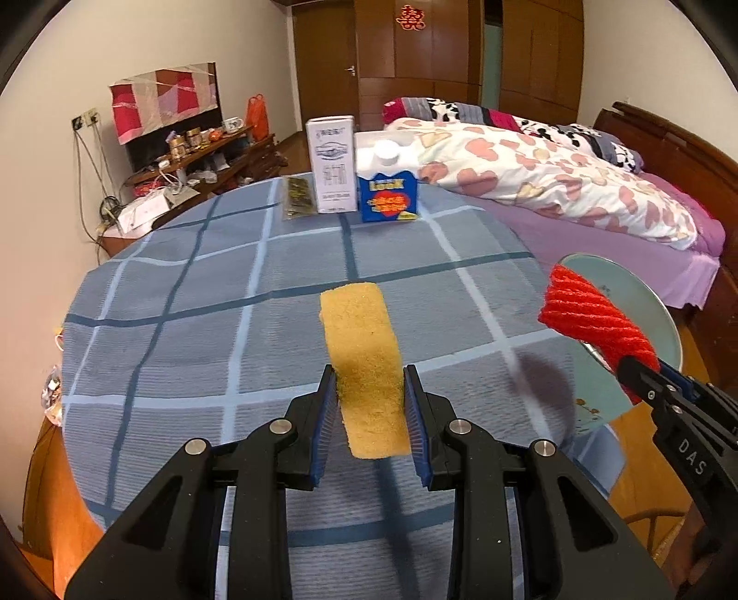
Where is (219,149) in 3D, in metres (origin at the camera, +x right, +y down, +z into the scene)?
(-0.953, -0.978, 1.438)

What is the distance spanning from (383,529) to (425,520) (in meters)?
0.023

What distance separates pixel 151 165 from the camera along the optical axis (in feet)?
3.522

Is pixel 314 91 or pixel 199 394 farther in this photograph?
pixel 314 91

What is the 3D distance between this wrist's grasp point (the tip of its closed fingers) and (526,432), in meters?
0.114

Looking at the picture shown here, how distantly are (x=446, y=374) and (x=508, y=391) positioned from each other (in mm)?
46

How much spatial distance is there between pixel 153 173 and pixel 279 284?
139.4 cm

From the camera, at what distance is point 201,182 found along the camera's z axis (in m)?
1.188

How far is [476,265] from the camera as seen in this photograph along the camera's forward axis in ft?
0.901

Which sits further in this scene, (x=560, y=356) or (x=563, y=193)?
(x=563, y=193)

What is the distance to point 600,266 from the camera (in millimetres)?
313

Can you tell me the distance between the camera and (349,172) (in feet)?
1.096

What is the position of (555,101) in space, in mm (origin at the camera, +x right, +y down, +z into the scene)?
(2220, -2417, 2196)

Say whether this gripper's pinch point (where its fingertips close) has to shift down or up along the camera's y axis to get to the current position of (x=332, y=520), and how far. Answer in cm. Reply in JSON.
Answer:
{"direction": "down", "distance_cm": 8.3}

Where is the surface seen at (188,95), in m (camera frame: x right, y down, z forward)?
(-1.125, -1.295, 1.137)

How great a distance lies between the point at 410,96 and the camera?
2.540m

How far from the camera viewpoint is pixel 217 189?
1.397 metres

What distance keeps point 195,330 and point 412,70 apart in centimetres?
335.8

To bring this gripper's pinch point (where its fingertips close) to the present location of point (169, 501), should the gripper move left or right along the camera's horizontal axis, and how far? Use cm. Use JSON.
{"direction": "left", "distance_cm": 4.8}

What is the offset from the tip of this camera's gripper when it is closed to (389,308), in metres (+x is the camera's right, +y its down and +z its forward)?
(0.017, -0.031, 0.115)

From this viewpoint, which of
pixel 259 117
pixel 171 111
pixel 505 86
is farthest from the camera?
pixel 505 86

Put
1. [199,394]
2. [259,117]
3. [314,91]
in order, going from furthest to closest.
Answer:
[314,91] → [259,117] → [199,394]

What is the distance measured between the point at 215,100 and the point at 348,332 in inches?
87.34

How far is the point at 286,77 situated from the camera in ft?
8.880

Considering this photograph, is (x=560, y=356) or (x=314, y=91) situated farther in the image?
(x=314, y=91)

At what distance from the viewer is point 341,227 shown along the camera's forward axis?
348 mm

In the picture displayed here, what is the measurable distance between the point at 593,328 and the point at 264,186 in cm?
50.7
